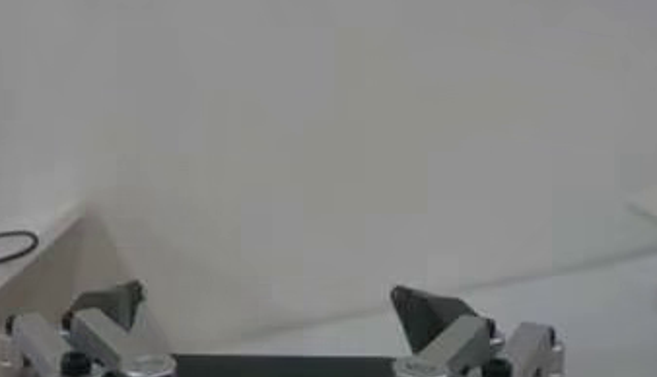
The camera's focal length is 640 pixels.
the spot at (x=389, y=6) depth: 633 mm
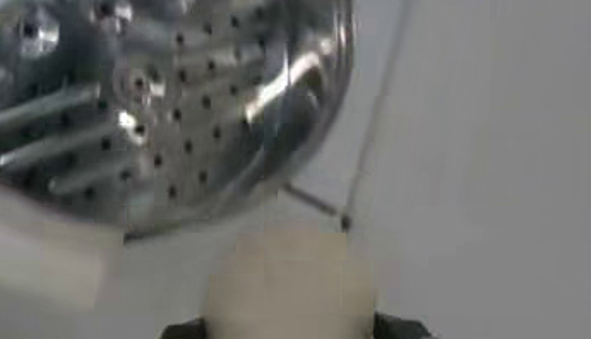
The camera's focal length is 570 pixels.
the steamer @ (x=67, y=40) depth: 344 mm
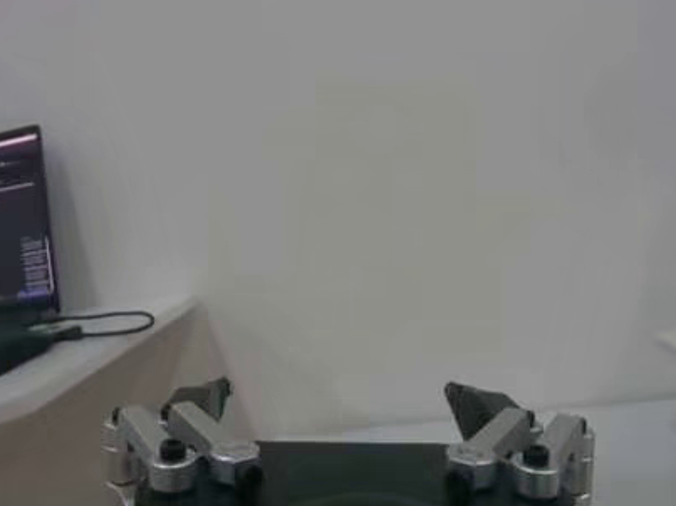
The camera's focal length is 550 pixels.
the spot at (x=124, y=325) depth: 575 mm
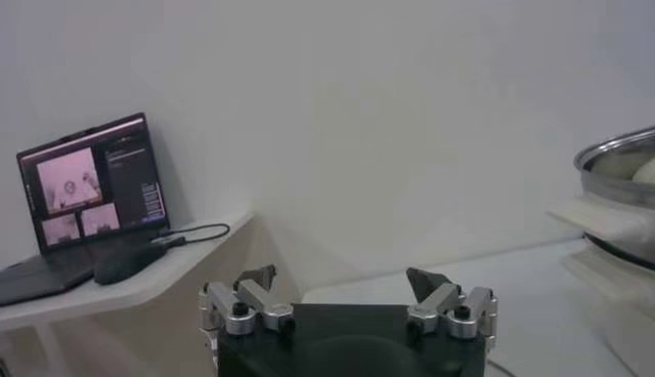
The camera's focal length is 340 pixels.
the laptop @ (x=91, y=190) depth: 729 mm
